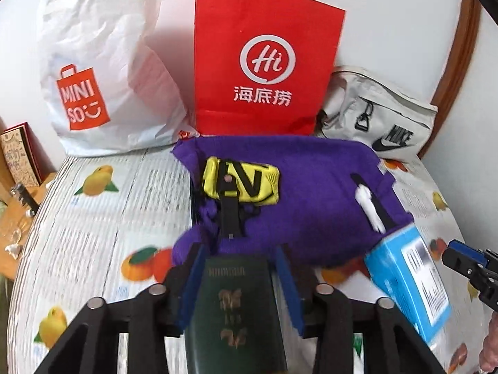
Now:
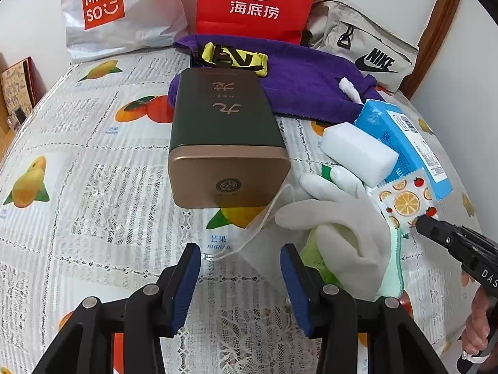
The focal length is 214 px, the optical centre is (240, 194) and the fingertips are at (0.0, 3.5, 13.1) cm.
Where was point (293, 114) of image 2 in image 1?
[305, 258]
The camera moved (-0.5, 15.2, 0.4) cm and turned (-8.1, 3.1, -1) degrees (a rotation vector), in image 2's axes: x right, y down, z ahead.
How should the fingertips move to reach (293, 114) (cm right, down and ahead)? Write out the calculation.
Match in image 1: (305, 258)
Lens distortion: too large to triangulate
Depth ≈ 24.4 cm
Right of the camera ≈ 6.5 cm
Down from the camera ≈ -9.8 cm
From the fingertips = (right, down, depth) − fingertips = (6.5, -9.8, 24.4) − (0.0, 3.5, 13.1) = (6.5, -13.3, 11.3) cm
Is that point where the fingertips would close? no
